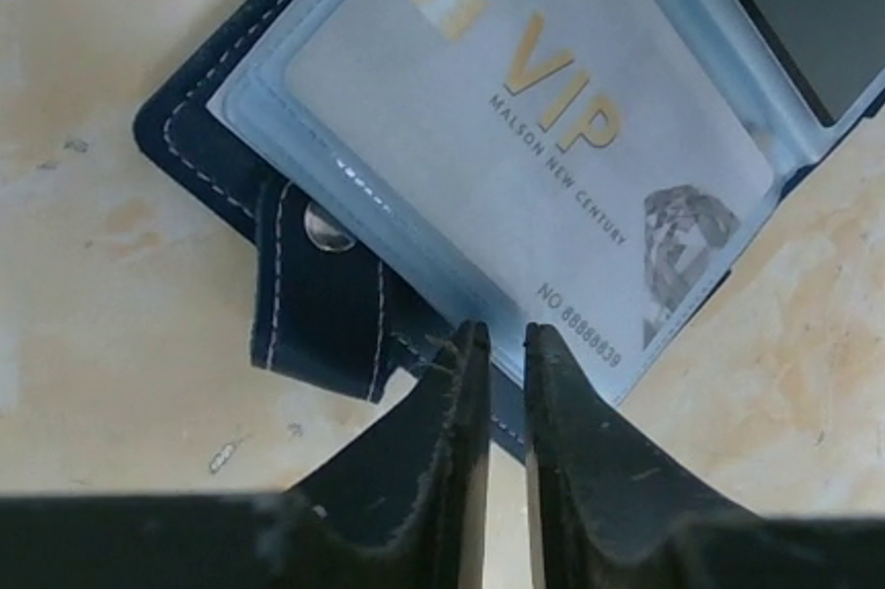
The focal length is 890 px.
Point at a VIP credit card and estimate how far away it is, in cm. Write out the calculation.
Pixel: (499, 72)
Endpoints: (444, 235), (657, 7)
Apparent span = √((657 − 444)² + (235 − 7)²) = 312 px
Real span ≈ 5.4 cm
Depth = focal length × real span / apparent span = 890 × 5.4 / 312 = 15.4 cm
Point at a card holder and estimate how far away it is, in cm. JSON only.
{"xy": [348, 325], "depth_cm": 14.1}
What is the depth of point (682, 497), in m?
0.080
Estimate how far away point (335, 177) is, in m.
0.134
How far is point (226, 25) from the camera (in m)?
0.131
